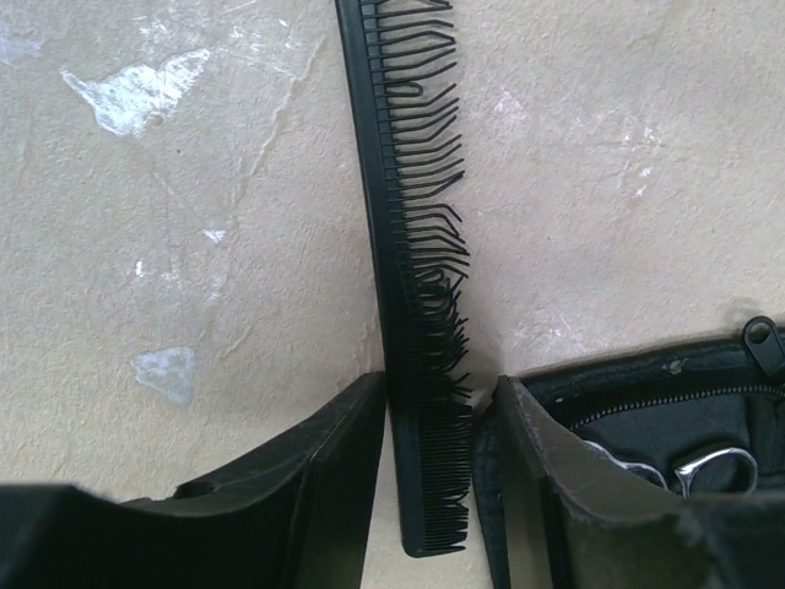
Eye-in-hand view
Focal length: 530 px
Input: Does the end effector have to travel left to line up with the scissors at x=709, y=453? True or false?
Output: False.
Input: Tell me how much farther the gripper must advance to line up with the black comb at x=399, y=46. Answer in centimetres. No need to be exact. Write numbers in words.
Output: Four centimetres.
